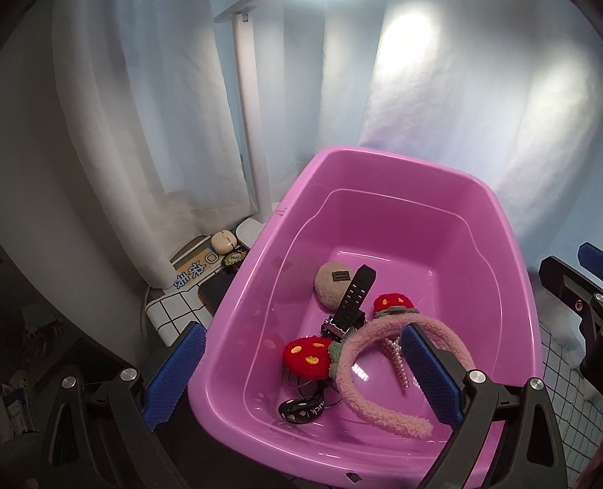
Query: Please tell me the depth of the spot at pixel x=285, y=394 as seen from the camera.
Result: 266 mm.
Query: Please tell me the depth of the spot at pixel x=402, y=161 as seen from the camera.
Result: 306 mm.
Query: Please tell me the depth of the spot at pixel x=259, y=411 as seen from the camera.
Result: 180 mm.
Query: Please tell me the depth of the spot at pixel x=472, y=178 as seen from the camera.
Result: 273 mm.
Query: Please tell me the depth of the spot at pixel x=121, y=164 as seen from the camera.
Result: 258 mm.
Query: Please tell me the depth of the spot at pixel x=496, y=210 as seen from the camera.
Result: 224 mm.
